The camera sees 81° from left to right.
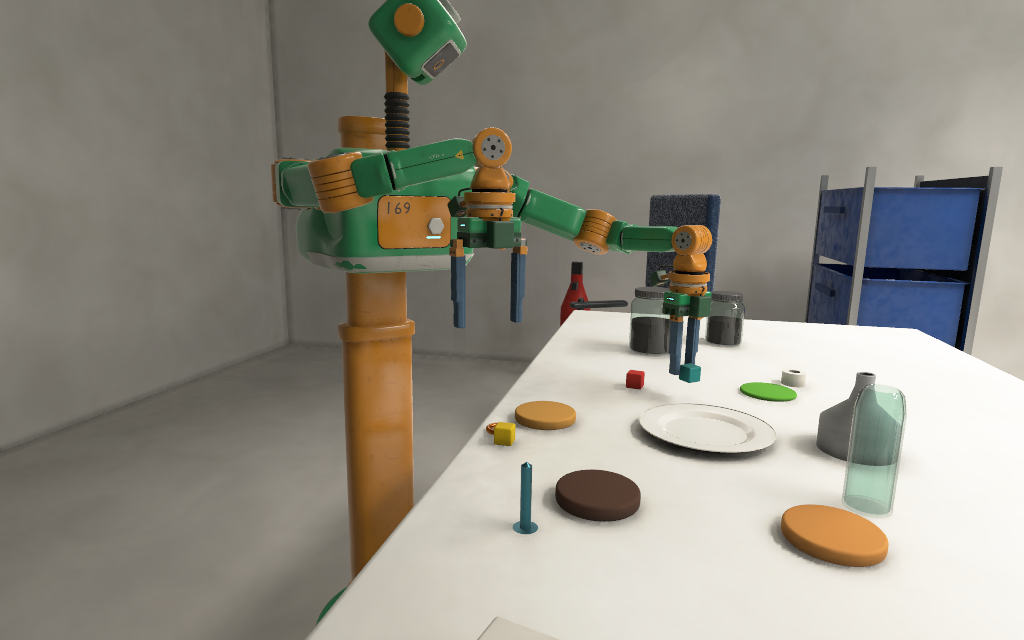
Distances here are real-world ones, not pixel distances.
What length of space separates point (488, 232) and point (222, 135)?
3.611 metres

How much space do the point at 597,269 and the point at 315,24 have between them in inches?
99.80

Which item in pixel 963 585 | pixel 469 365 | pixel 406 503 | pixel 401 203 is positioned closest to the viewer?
pixel 963 585

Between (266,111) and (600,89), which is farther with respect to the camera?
(266,111)

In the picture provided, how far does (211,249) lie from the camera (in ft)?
12.177

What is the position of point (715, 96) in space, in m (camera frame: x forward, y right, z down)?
(3.541, 1.211, -1.330)

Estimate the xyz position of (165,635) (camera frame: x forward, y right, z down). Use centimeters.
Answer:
(150.6, -87.7, 79.8)

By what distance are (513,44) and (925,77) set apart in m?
2.353

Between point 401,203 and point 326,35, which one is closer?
point 401,203

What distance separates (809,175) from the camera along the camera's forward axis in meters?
3.500

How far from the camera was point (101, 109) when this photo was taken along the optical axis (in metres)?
2.932

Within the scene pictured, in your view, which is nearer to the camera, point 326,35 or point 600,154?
point 600,154

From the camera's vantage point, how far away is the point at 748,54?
3459 mm

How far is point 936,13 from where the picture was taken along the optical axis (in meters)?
3.209

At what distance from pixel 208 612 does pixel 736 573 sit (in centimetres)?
154.4

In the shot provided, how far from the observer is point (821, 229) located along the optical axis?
10.107 feet

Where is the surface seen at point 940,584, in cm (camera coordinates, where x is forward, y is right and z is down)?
(56.0, 40.3, 24.9)

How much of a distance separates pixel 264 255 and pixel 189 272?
0.711 metres

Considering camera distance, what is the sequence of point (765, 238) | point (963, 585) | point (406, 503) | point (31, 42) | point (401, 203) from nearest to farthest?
point (963, 585) → point (401, 203) → point (406, 503) → point (31, 42) → point (765, 238)

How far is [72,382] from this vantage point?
9.415 feet

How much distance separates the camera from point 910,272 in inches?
116.47

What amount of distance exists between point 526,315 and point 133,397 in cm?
235.1

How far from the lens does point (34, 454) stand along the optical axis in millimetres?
2547
